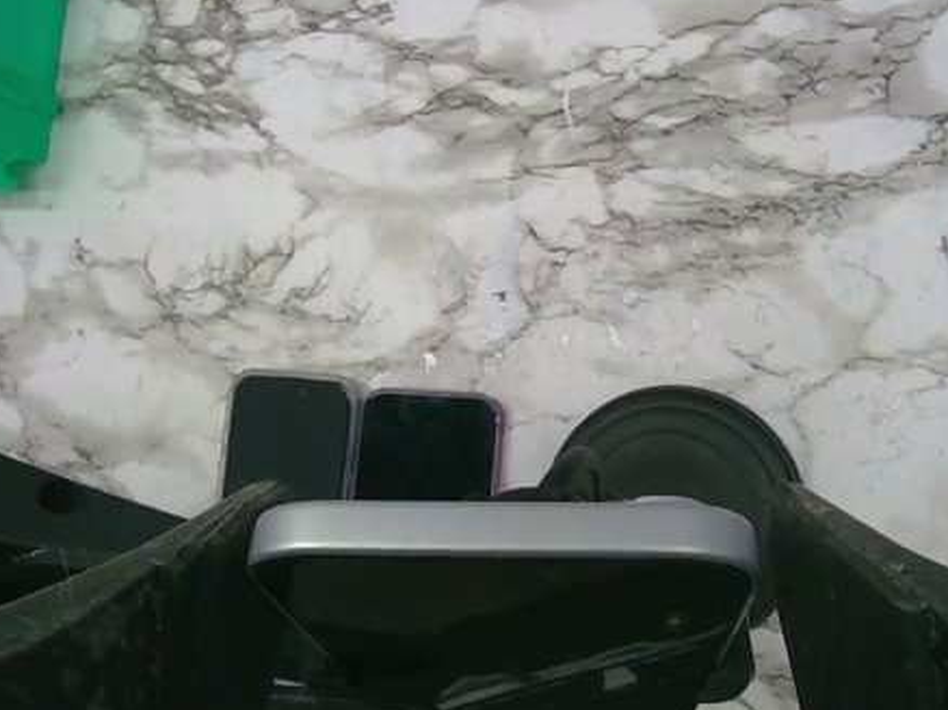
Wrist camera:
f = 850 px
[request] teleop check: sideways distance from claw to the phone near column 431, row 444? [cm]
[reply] left 5.4 cm
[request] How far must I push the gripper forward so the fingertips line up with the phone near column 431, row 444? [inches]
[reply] 6.3 in
